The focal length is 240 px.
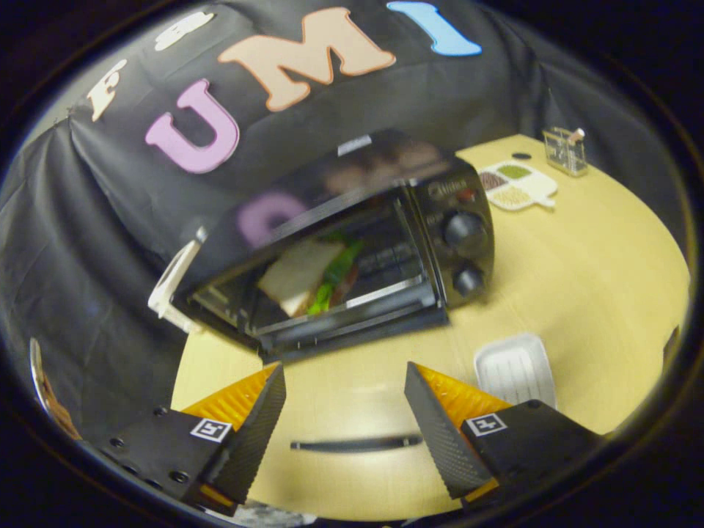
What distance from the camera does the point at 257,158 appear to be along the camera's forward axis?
0.557 metres

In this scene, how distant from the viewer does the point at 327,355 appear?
0.298 meters

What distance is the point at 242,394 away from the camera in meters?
0.093

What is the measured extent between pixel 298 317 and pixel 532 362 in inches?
10.13

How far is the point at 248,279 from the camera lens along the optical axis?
31.1 cm

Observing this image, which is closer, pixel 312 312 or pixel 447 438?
pixel 447 438

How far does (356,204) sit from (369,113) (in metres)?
0.510

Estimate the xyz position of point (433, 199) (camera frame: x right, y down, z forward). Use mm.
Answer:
(56, -52, 154)

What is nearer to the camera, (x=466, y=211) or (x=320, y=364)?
(x=466, y=211)

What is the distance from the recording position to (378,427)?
194mm

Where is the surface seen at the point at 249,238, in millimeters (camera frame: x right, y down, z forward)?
(-93, -27, 204)

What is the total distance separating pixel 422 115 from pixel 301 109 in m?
0.304

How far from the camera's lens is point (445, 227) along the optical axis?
17.0cm

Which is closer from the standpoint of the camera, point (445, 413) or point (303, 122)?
point (445, 413)

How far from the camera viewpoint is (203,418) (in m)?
0.059

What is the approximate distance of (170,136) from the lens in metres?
0.448

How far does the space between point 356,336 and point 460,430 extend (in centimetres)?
20.8
